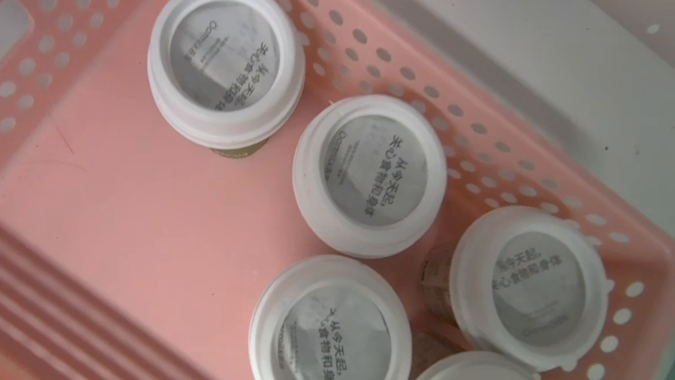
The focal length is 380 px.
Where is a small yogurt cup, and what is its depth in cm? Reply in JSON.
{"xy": [225, 48], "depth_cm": 17.0}
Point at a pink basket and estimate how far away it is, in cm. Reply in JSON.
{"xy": [18, 269], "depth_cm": 21.8}
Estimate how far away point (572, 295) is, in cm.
17.8
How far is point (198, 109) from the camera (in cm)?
16.1
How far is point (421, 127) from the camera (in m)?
0.176
